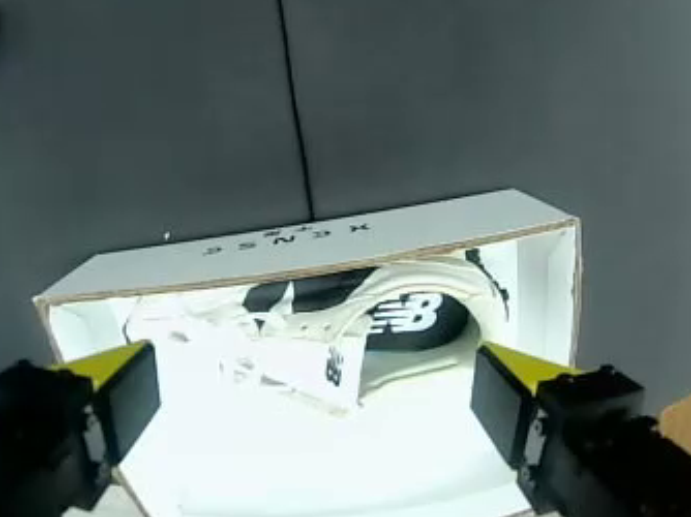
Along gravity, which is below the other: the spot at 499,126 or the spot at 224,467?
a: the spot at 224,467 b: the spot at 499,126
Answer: b
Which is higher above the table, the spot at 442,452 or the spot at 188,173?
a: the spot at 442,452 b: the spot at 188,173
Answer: a
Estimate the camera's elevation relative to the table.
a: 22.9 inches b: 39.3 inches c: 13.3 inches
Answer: c
